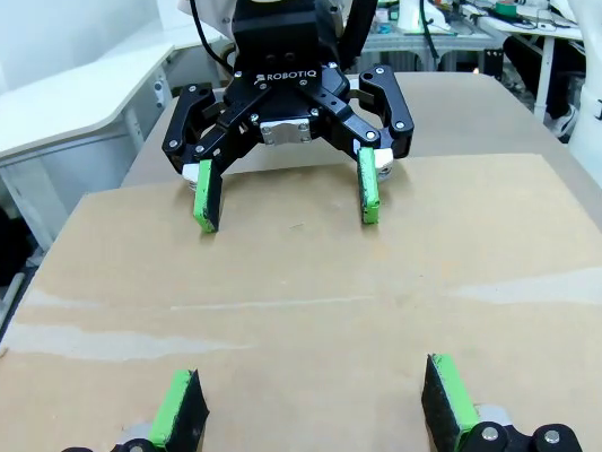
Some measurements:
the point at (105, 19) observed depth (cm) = 176.0
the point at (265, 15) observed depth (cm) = 22.2
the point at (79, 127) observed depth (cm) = 68.7
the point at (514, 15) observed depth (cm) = 139.1
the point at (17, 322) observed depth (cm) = 18.6
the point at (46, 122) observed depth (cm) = 74.6
